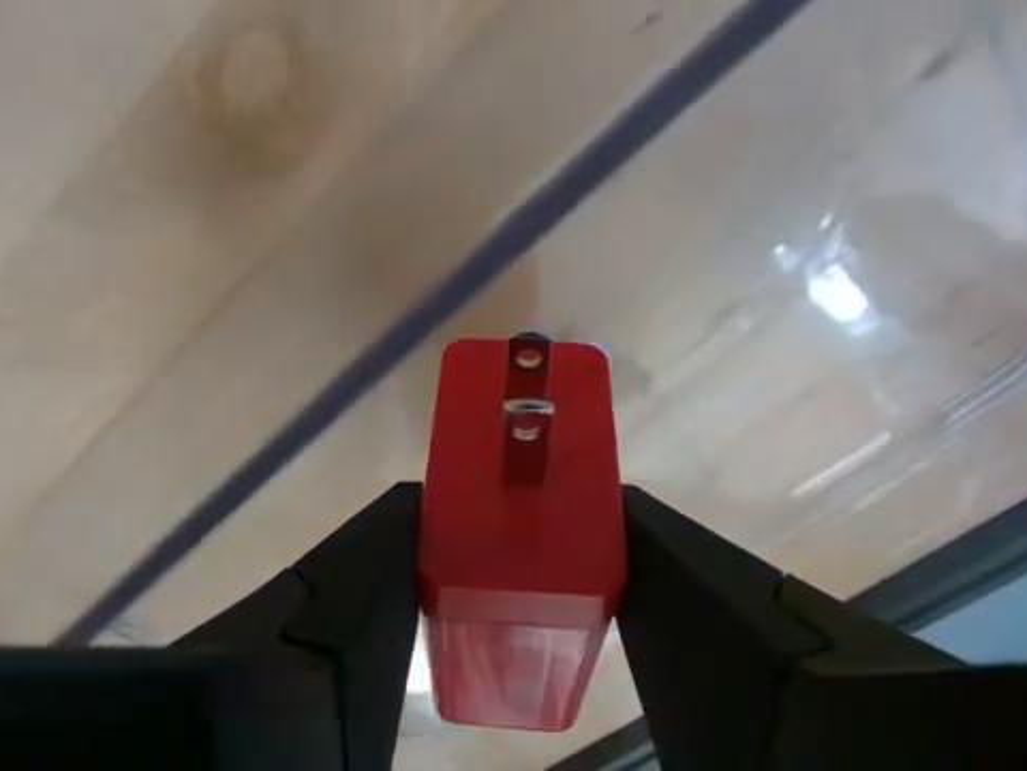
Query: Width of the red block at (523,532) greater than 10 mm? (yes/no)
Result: Yes.
